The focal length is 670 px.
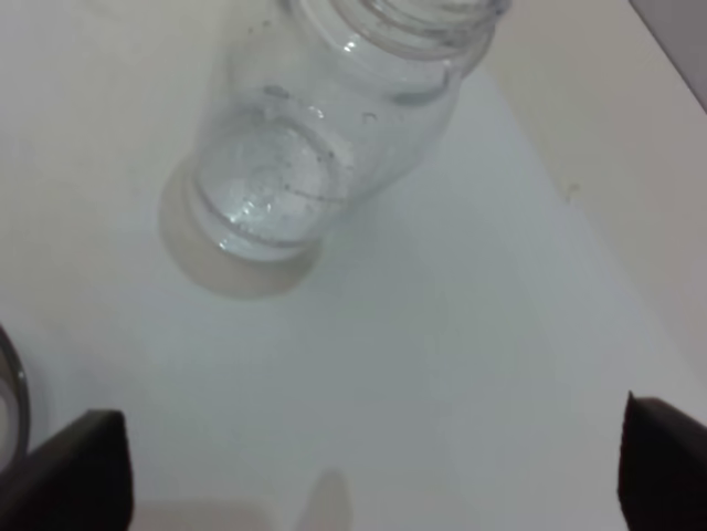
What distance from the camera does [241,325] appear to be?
279 millimetres

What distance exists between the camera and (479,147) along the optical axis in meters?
0.335

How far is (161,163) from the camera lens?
27.9cm

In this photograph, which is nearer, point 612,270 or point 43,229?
point 43,229

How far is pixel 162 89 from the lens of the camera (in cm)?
28.3

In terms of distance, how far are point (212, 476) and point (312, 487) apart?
0.041 metres

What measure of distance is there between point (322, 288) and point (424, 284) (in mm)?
51

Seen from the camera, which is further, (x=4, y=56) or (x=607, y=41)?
(x=607, y=41)

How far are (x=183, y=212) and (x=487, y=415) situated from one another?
165mm

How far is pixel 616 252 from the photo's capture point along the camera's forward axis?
358 millimetres

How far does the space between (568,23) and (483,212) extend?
0.397 feet

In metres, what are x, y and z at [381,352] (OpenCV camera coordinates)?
(0.011, 0.038, 0.300)

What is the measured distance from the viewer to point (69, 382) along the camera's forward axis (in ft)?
0.829

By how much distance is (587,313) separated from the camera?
1.130ft

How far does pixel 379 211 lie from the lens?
0.311 metres

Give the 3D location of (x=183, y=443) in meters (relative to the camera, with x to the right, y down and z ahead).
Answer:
(-0.067, 0.068, 0.263)
